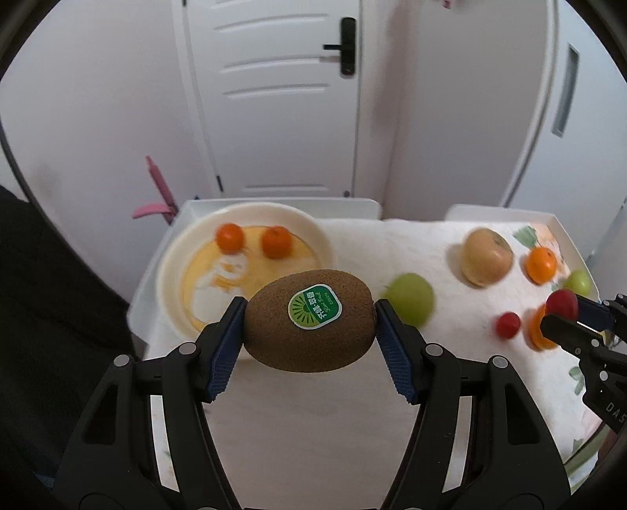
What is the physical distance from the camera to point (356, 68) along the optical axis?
0.822m

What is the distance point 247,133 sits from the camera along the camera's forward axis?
1.076 meters

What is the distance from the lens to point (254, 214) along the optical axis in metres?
0.300

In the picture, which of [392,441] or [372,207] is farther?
[372,207]

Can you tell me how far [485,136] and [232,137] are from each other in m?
1.097

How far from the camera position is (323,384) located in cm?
18.6

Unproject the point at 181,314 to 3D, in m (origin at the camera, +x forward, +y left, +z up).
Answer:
(0.218, 0.136, -0.071)

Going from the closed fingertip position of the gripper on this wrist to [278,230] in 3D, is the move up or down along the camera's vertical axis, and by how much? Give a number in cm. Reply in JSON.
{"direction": "up", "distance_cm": 5.1}

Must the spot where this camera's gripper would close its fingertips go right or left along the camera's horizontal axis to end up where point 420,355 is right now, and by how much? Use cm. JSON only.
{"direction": "right", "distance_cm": 3.9}

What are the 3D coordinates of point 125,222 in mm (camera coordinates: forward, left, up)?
(627, 623, 77)

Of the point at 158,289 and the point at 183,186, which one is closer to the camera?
the point at 158,289

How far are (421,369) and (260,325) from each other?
6.5 cm

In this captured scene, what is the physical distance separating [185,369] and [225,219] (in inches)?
10.00

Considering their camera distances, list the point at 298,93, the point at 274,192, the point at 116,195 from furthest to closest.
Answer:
1. the point at 274,192
2. the point at 298,93
3. the point at 116,195

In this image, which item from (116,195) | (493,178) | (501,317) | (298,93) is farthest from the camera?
(298,93)

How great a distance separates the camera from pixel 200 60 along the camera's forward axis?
77.2 centimetres

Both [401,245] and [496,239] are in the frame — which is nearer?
[496,239]

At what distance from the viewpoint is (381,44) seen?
0.721m

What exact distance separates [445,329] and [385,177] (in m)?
1.157

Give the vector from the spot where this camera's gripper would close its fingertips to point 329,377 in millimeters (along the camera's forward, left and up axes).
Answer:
(59, -17, -82)

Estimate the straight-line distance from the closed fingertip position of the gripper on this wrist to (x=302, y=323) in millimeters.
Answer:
40

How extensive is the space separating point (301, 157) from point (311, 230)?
99.4 centimetres

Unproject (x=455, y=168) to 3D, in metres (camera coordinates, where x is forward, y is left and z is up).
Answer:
(0.568, -0.407, 0.218)

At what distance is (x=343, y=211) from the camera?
12.34 inches

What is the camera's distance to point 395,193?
1141 mm

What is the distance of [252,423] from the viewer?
16.1cm

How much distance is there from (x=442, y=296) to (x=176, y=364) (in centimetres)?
26.3
